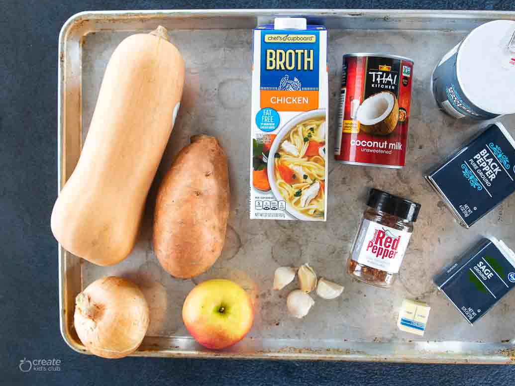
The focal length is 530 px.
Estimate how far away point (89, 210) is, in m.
0.479
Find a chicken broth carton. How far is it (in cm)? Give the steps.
Position in the image: (288, 122)
Edges: (288, 218), (290, 18)
Span in the image = sqrt((290 - 288)^2 + (218 - 18)^2) = 200 px
Actual span: about 18.4 cm
Distance = focal length * actual span / span in the image = 530 * 18.4 / 200 = 48.8 cm
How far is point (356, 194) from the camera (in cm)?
54.5
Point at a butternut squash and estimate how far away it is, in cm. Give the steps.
Position in the image: (120, 149)
Edges: (84, 257), (161, 28)
Span in the image = sqrt((161 - 84)^2 + (257 - 28)^2) = 242 px
Actual span: about 22.0 cm
Distance = focal length * actual span / span in the image = 530 * 22.0 / 242 = 48.2 cm
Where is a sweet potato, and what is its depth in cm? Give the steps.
Position in the image: (193, 209)
Edges: (179, 277), (206, 136)
Span in the image = sqrt((206 - 179)^2 + (277 - 136)^2) = 144 px
Actual span: about 13.4 cm
Distance = focal length * actual span / span in the image = 530 * 13.4 / 144 = 49.3 cm
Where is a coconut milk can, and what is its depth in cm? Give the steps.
Position in the image: (373, 109)
Edges: (369, 165), (378, 53)
Span in the image = sqrt((378 - 369)^2 + (165 - 53)^2) = 112 px
Actual span: about 10.4 cm
Distance = focal length * actual span / span in the image = 530 * 10.4 / 112 = 49.2 cm
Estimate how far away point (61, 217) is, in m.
0.481
